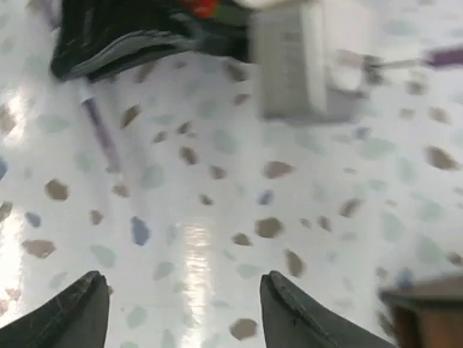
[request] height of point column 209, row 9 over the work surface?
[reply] roughly 14.2 cm
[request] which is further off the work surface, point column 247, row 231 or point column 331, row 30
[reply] point column 331, row 30
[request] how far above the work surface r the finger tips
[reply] roughly 17.1 cm
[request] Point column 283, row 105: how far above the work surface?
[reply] roughly 15.6 cm
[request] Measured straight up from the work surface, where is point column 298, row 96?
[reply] roughly 16.0 cm
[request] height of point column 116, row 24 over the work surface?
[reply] roughly 9.1 cm
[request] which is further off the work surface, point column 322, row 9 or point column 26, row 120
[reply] point column 322, row 9
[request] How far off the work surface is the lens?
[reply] roughly 32.0 cm
